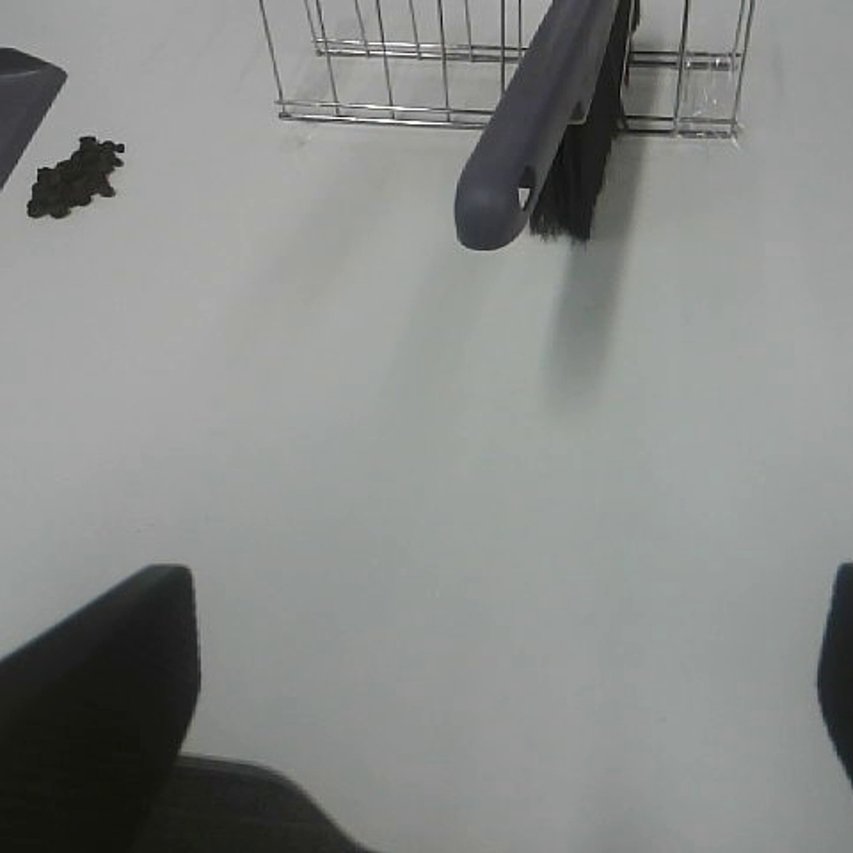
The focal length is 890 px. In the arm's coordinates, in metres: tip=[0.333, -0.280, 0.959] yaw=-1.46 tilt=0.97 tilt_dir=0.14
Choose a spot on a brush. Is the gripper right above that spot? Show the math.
Brush: pixel (546, 116)
Where the gripper would land: below the image
Error right in the image ≈ 0.013 m
Error up in the image ≈ 0.263 m
Image right, in the arm's axes = (cos(yaw), sin(yaw)) = (cos(-1.46), sin(-1.46)) = (0.111, -0.994)
Image up, in the arm's axes = (-sin(yaw), cos(yaw)) = (0.994, 0.111)
Move = error right × image right + error up × image up = 0.013 × (0.111, -0.994) + 0.263 × (0.994, 0.111) = (0.263, 0.016) m
New position = tip + move = (0.333, -0.280) + (0.263, 0.016) = (0.596, -0.264) m
Distance to move = √(0.263² + 0.016²) = 0.263 m
Lined up (within 0.02 m)? 0.263 ≥ 0.02, so no
